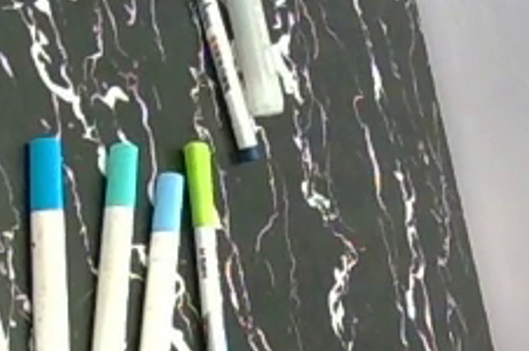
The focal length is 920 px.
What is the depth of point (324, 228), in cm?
56.2
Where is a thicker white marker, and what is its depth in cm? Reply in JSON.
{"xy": [160, 296], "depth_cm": 41.2}
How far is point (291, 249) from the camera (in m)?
0.526
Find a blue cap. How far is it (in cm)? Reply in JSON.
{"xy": [45, 162], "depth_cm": 36.3}
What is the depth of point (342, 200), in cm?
58.9
